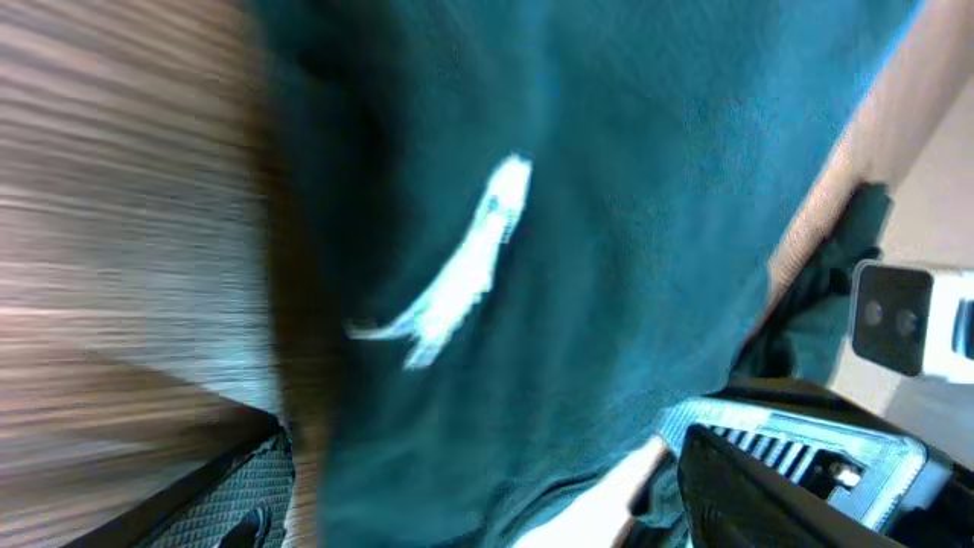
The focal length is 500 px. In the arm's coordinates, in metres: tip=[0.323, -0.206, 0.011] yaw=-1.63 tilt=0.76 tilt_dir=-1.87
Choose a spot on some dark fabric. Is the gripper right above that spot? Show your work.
Dark fabric: at (793, 347)
Where the gripper would land: (398, 368)
Error right in the image ≈ 0.347 m
Error up in the image ≈ -0.198 m, ignoring height (the point only appears above the landing spot because of the viewpoint)
Image right, in the arm's axes = (cos(yaw), sin(yaw)) = (cos(-1.63), sin(-1.63)) = (-0.059, -0.998)
Image up, in the arm's axes = (-sin(yaw), cos(yaw)) = (0.998, -0.059)
Move = error right × image right + error up × image up = 0.347 × (-0.059, -0.998) + (-0.198) × (0.998, -0.059) = (-0.218, -0.335) m
New position = tip + move = (0.323, -0.206) + (-0.218, -0.335) = (0.105, -0.541) m
Distance to move = √((-0.218)² + (-0.335)²) = 0.400 m
Lined up (within 0.02 m)? 0.400 ≥ 0.02, so no
